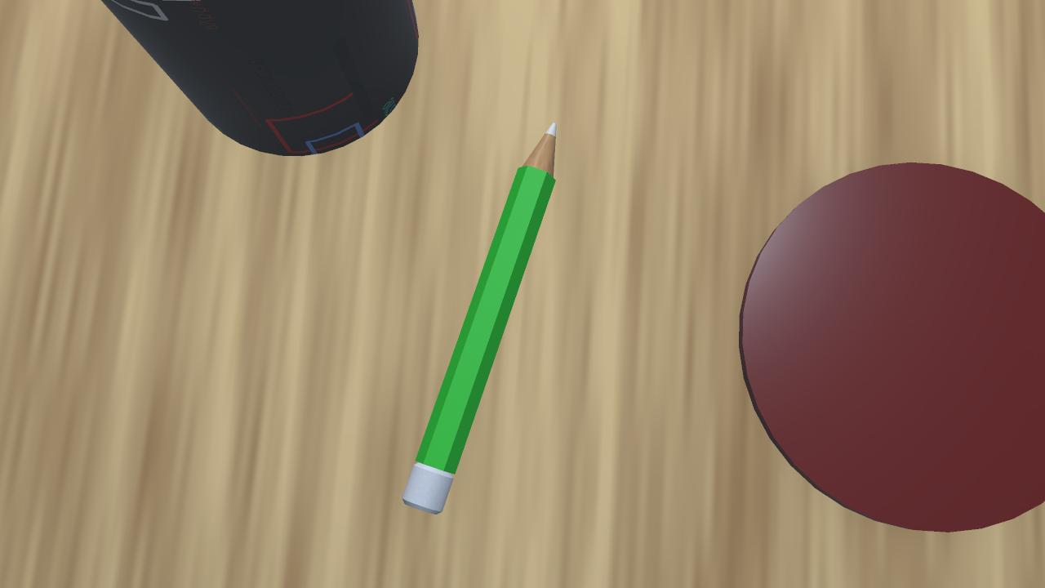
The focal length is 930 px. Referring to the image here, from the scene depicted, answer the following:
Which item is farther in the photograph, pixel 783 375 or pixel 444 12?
pixel 444 12

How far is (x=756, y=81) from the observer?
241 mm

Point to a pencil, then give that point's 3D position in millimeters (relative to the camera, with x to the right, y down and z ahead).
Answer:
[482,331], at (-9, 9, 219)

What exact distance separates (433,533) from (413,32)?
121 mm

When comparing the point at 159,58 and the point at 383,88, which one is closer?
the point at 159,58

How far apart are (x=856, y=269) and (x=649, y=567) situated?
8.8cm

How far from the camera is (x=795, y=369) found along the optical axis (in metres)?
0.223

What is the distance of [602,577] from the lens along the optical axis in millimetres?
218

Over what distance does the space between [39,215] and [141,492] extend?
75 mm

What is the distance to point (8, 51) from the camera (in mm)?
242

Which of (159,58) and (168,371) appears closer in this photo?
(159,58)

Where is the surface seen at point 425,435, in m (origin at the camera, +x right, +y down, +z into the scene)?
(-0.023, 0.033, 0.218)

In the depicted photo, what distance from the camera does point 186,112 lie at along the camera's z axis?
23.9 cm

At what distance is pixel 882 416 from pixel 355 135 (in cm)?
14.4

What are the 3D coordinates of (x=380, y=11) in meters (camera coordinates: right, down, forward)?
(-0.030, -0.059, 0.192)

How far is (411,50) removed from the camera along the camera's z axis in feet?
0.742

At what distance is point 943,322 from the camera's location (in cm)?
22.5

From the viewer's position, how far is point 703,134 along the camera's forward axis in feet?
0.781
